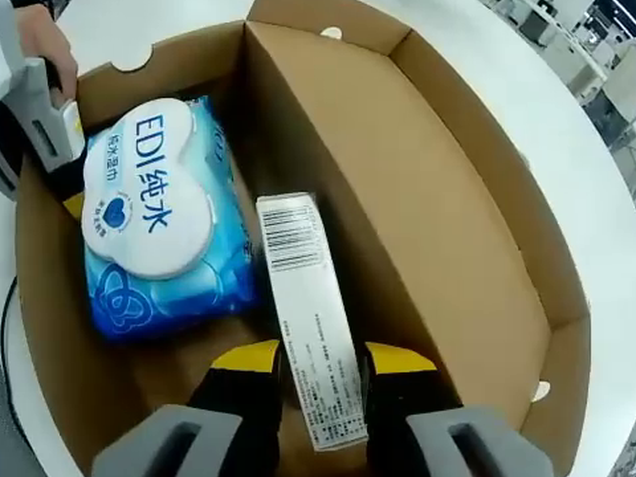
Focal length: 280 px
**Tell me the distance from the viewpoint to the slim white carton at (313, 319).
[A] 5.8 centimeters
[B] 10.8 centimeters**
B

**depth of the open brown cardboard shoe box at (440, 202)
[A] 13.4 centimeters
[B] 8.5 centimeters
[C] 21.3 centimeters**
A

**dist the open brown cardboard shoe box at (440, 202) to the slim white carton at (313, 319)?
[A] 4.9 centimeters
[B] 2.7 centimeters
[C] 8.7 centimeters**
C

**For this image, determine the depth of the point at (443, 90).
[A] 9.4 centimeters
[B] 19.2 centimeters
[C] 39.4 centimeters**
B

